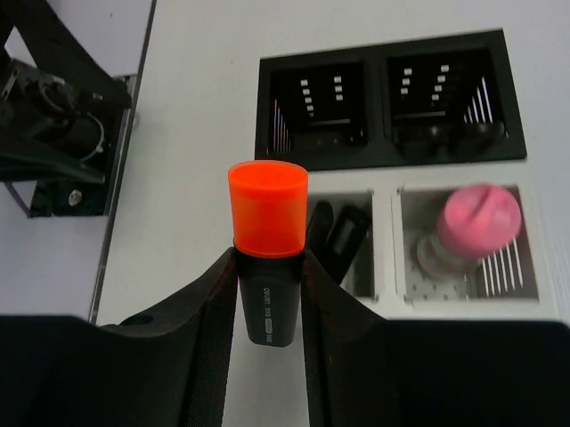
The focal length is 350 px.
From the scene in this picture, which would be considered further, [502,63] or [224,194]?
[224,194]

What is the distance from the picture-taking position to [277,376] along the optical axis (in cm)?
33.9

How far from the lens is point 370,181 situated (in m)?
0.243

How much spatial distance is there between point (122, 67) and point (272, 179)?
493mm

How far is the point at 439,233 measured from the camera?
0.736ft

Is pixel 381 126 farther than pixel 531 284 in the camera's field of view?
Yes

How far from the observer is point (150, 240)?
0.411 meters

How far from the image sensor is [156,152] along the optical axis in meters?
0.447

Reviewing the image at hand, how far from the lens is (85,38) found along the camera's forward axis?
536mm

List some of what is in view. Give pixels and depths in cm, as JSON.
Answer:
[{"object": "orange cap", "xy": [268, 209], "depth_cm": 11.8}, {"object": "fat pink marker", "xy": [476, 223], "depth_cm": 19.7}, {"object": "white organizer", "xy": [383, 253], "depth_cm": 22.6}]

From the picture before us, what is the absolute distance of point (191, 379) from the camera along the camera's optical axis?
0.066 meters

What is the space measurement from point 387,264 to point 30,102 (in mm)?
363

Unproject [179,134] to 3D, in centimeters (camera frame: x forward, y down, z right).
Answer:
(44.8, -10.8, -13.6)

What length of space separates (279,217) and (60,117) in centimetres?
36.2

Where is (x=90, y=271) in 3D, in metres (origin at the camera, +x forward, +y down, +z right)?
(0.413, 0.063, -0.233)

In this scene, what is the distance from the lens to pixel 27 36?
0.256 meters

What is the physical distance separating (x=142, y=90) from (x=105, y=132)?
7.9cm

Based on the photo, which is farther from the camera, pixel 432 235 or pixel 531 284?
pixel 432 235
